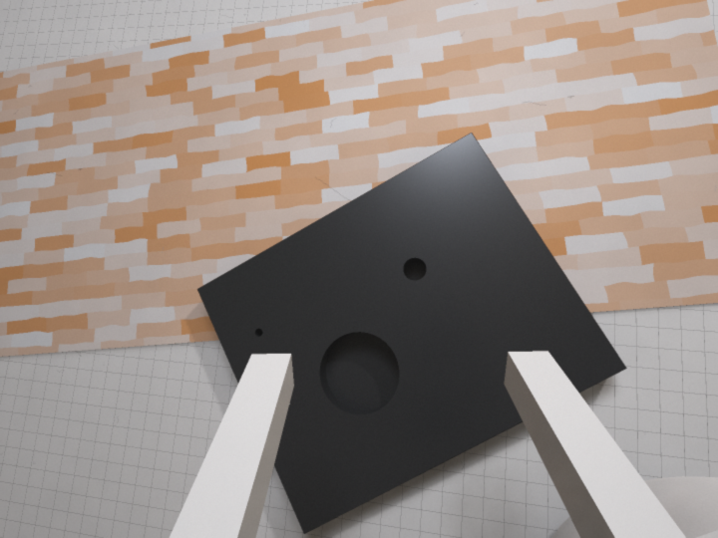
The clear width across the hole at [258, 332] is 0.4 centimeters.
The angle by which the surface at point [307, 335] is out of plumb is 90°.
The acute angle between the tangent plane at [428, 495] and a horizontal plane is 0°.
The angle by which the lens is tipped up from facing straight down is 13°.
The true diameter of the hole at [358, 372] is 4.2 centimeters.
